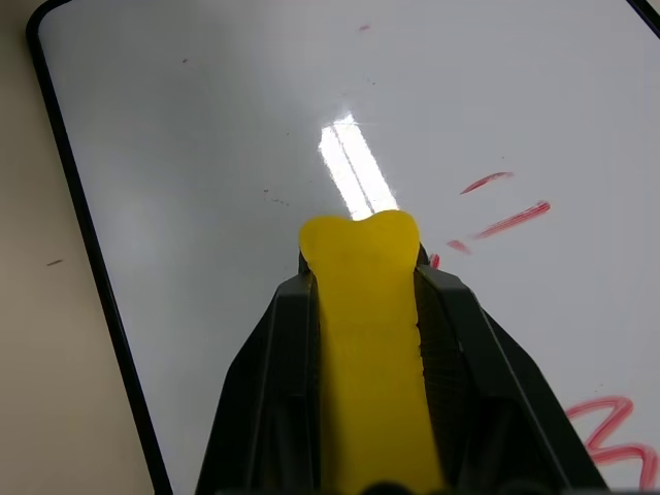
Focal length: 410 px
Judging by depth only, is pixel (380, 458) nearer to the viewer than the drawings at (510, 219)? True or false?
True
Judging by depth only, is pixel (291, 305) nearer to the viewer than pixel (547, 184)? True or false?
True
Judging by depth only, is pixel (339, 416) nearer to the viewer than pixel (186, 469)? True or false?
True
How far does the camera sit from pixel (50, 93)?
15.0 centimetres
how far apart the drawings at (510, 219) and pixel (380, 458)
8.2 centimetres
